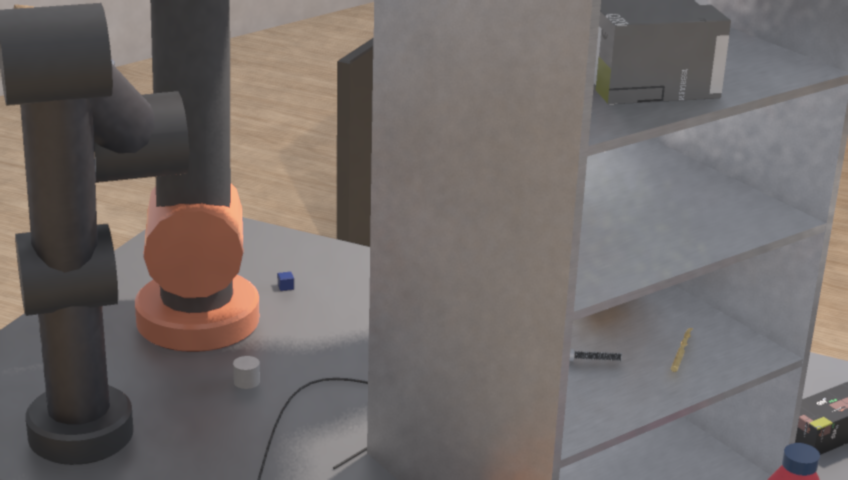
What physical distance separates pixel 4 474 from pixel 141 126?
0.374m

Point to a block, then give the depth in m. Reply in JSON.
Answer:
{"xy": [285, 281], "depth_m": 1.768}

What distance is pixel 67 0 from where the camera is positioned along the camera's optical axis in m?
4.240

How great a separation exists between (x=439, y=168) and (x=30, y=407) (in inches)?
20.26

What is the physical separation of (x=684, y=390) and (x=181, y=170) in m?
0.506

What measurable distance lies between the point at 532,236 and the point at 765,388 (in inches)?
15.34

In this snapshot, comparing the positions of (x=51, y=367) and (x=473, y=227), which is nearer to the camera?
(x=473, y=227)

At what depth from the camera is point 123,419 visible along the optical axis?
57.60 inches

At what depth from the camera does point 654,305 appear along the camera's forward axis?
1.464 meters

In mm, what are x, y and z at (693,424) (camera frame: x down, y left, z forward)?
(191, -278, 1531)

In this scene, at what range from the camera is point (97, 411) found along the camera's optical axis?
1.455 meters

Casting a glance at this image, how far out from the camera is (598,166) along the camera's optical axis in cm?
141.3

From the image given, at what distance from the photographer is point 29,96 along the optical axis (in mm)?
1212

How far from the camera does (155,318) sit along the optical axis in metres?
1.638

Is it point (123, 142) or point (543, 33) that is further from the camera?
point (123, 142)

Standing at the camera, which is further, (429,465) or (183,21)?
(183,21)

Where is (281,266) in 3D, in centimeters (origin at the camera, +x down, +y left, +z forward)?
(3.3, 17.6, 183.0)

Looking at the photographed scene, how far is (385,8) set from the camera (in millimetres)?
1258
